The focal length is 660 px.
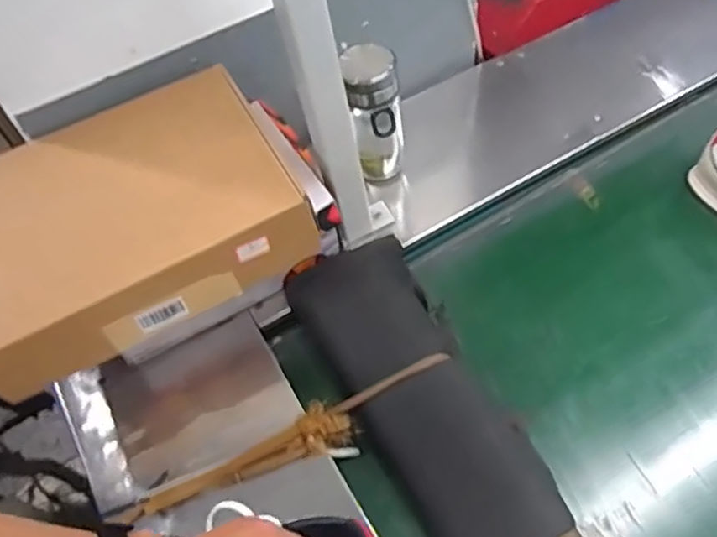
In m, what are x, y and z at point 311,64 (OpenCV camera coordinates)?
(-0.049, -0.219, 0.712)

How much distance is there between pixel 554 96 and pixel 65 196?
758 mm

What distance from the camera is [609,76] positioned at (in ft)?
3.529

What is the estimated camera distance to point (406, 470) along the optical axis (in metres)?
0.777

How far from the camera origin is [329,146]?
2.599 feet

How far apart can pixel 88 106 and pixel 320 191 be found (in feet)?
0.968

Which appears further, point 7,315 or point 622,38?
point 622,38

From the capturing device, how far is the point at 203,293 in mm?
701

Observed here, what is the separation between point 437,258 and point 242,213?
329 millimetres

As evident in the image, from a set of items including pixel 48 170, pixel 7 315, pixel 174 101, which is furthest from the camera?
pixel 174 101

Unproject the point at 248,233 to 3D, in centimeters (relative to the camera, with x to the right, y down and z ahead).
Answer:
(-11.1, -3.5, 67.7)

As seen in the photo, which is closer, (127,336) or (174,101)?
(127,336)

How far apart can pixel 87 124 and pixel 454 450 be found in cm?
58.3

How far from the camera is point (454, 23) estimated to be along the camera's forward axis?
37.68 inches

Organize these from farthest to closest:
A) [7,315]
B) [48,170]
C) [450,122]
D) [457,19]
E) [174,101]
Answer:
[450,122]
[457,19]
[174,101]
[48,170]
[7,315]

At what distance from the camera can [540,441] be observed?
760 mm

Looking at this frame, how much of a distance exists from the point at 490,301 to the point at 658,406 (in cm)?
24.1

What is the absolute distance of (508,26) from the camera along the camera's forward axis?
1119 mm

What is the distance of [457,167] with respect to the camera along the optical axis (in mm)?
1093

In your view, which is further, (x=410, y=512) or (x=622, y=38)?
(x=622, y=38)

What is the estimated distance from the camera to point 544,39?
1085mm

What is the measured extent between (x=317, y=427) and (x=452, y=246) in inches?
12.95

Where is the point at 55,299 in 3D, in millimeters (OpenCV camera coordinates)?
(-284, 30, 644)
